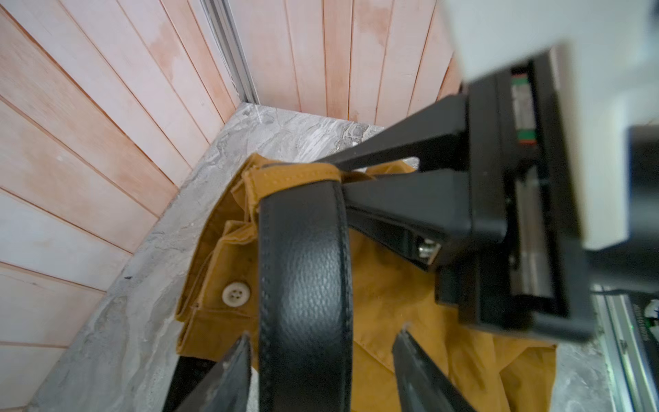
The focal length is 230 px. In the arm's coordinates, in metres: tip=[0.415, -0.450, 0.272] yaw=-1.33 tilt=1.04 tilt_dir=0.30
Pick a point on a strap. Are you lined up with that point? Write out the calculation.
Strap: at (305, 327)
Where the gripper would land if lowered vertically: (323, 341)
Error right in the image ≈ -0.004 m
Error up in the image ≈ 0.002 m
Image right, in the arm's axes = (cos(yaw), sin(yaw)) = (cos(-1.33), sin(-1.33)) = (0.238, -0.971)
Image up, in the arm's axes = (-sin(yaw), cos(yaw)) = (0.971, 0.238)
Move = error right · image right + error up · image up = -0.004 · (0.238, -0.971) + 0.002 · (0.971, 0.238) = (0.001, 0.004) m
Target = tip + move = (0.415, -0.450) + (0.001, 0.004) = (0.416, -0.446) m
Length of the move = √(0.001² + 0.004²) = 0.004 m
Lined up (within 0.02 m)? 0.004 < 0.02, so yes
